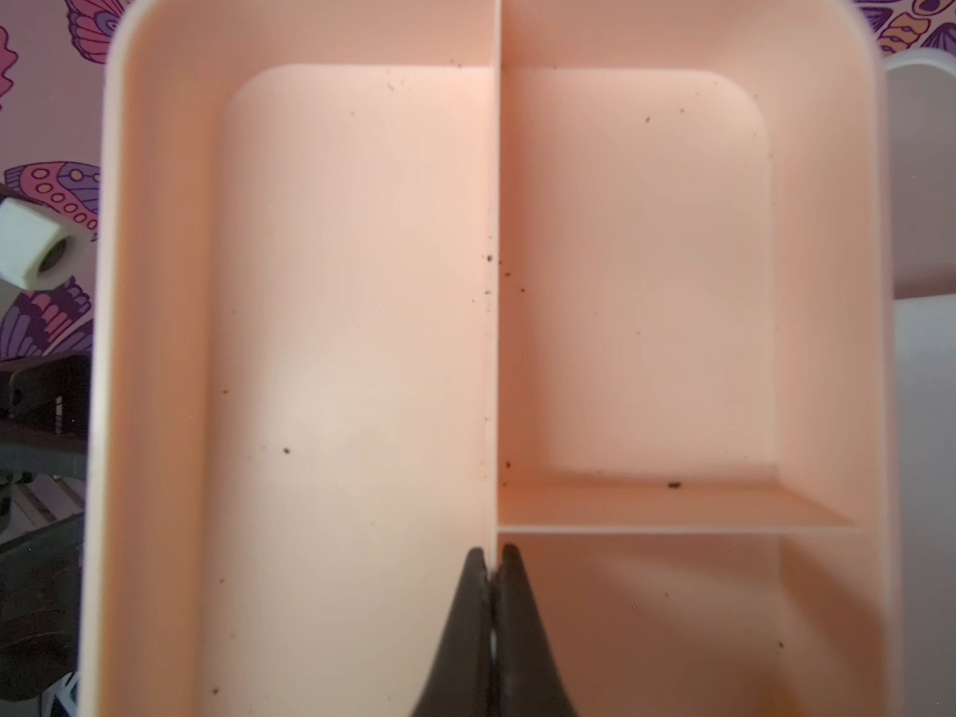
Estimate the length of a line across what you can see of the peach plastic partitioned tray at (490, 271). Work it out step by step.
Physical span ≈ 15.7 cm
Edge pixels: (97, 338), (888, 338)
Span in pixels = 888 − 97 = 791 px
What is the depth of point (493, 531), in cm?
8.9
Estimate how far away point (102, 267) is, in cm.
8.2
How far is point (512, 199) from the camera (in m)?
0.107
